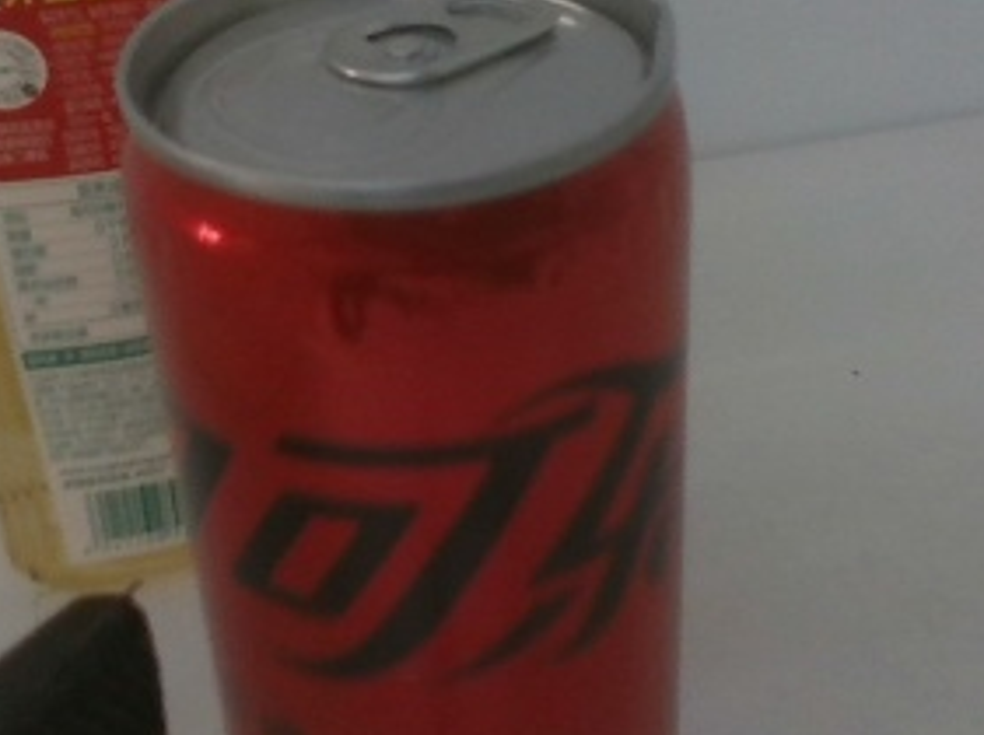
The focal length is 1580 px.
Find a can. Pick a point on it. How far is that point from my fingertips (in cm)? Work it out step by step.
Where the fingertips would meet: pixel (645, 704), depth ≈ 11.9 cm
Can: pixel (414, 432), depth ≈ 14.9 cm
Ahead = object depth - fingertip depth = 14.9 - 11.9 = 3.0 cm
Right of the fingertips ≈ -2.1 cm
Down from the fingertips ≈ -1.8 cm
Straight-line distance = √(ahead² + right² + down²) = √(3.0² + (-2.1)² + (-1.8)²) = 4.1 cm
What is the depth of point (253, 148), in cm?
14.4
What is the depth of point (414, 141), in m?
0.14
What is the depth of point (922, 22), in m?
0.44
